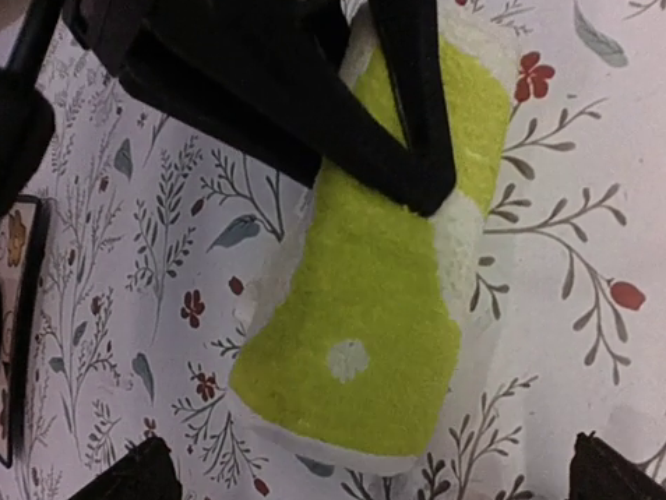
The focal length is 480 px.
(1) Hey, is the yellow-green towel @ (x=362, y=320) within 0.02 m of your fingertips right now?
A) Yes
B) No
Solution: B
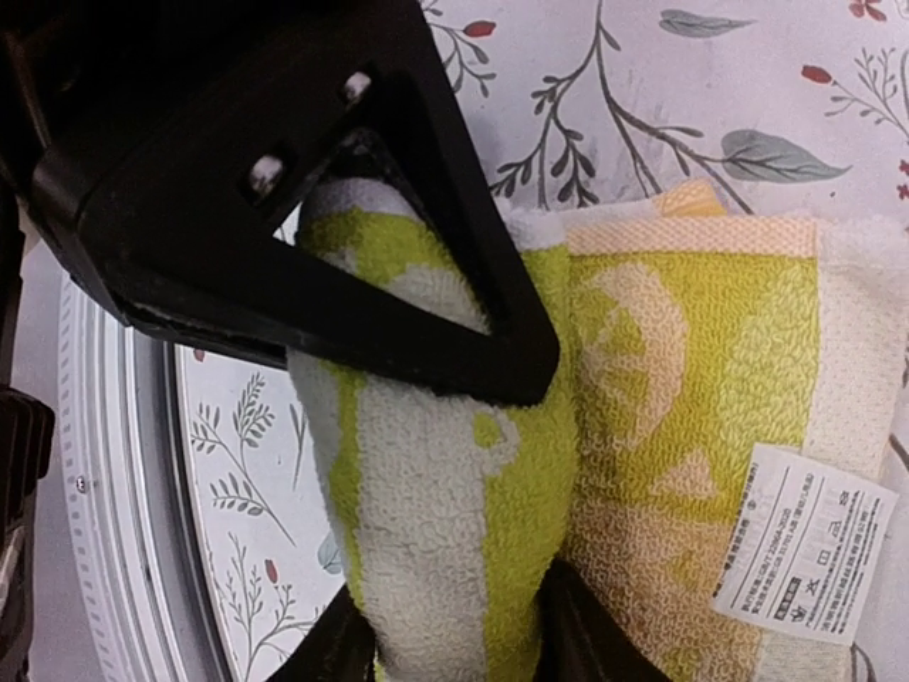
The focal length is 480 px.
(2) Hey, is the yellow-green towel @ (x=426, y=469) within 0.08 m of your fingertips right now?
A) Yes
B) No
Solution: A
